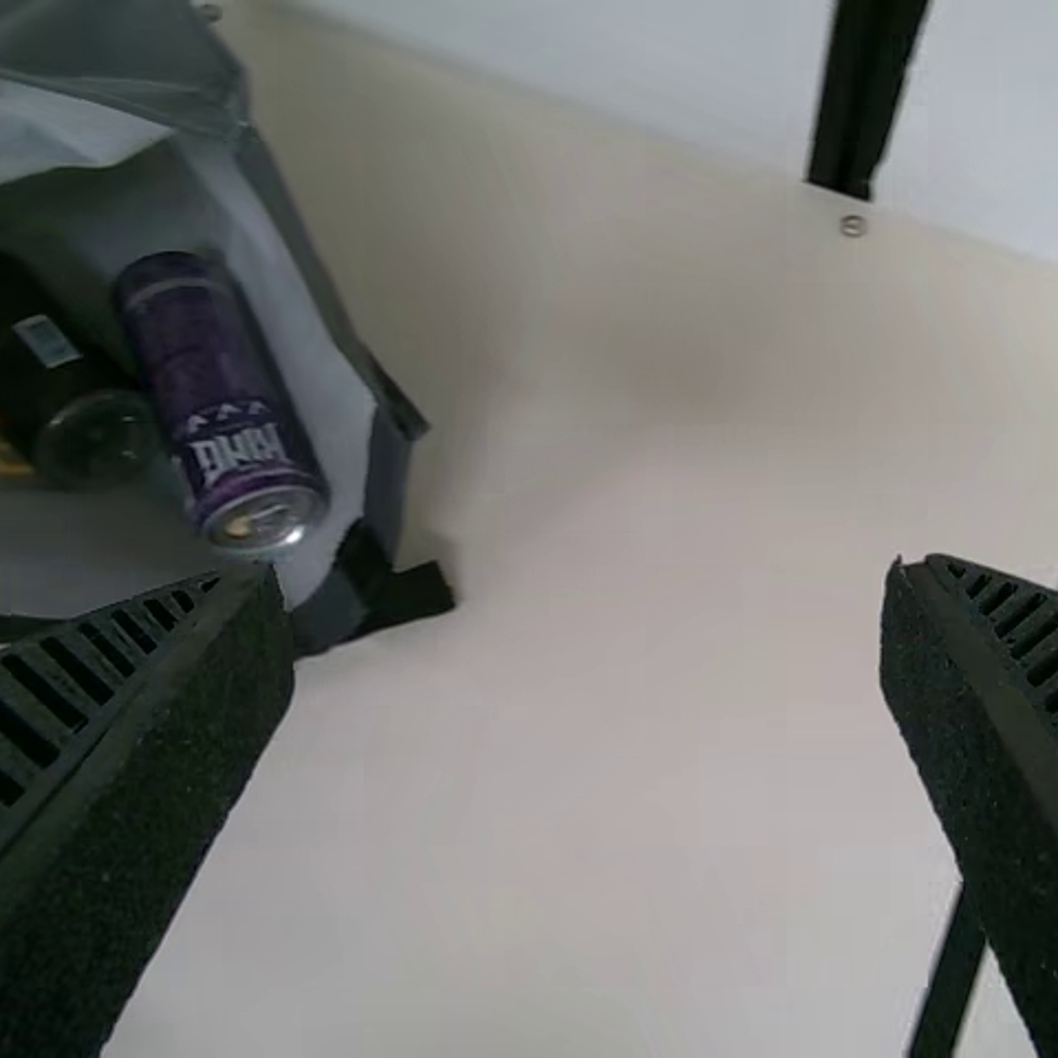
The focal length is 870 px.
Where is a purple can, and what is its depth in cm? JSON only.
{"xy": [241, 452], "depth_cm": 39.5}
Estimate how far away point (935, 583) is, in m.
0.11
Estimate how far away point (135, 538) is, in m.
0.41
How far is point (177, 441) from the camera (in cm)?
40.2
